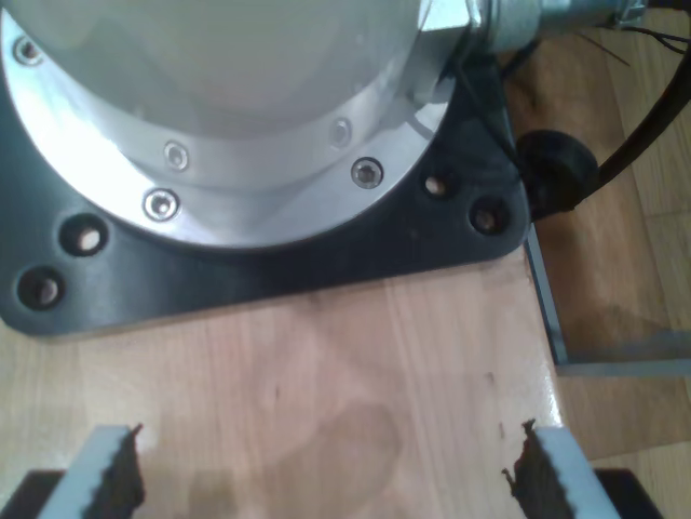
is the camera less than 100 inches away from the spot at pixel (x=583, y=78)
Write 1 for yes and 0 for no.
1
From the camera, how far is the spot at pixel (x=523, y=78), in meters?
1.031 meters
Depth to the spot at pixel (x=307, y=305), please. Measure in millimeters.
184 millimeters
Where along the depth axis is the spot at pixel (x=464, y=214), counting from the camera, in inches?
7.4 inches
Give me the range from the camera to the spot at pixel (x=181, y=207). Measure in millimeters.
158 millimeters
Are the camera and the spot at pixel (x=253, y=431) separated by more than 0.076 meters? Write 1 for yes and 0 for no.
1
